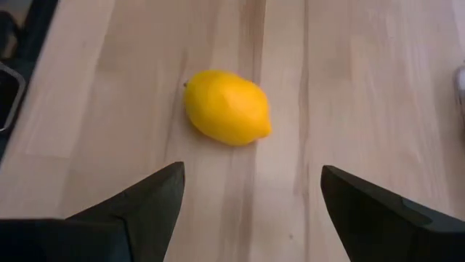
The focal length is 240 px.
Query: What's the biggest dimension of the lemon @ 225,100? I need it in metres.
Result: Maybe 0.07m.
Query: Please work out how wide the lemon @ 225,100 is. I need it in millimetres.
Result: Approximately 47mm.
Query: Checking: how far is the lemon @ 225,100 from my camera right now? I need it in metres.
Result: Depth: 0.15m.
